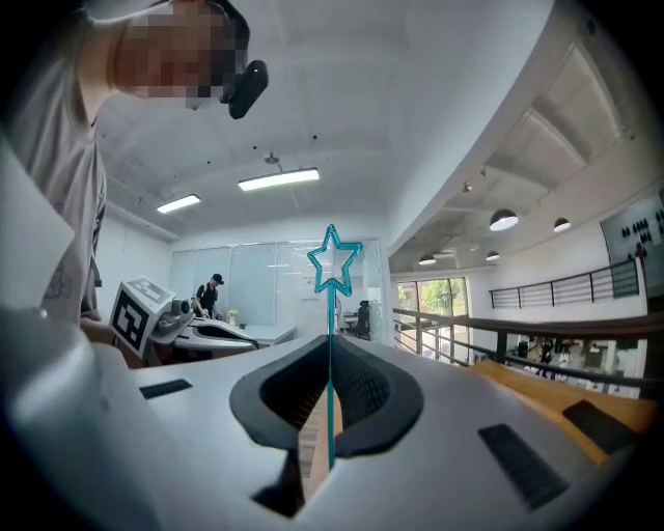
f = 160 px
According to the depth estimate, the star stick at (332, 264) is 283 centimetres from the camera.
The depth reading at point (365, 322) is 338 centimetres.
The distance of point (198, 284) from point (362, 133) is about 441 centimetres.
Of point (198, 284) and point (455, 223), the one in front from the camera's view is point (198, 284).
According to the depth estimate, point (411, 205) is 179 centimetres from the camera.
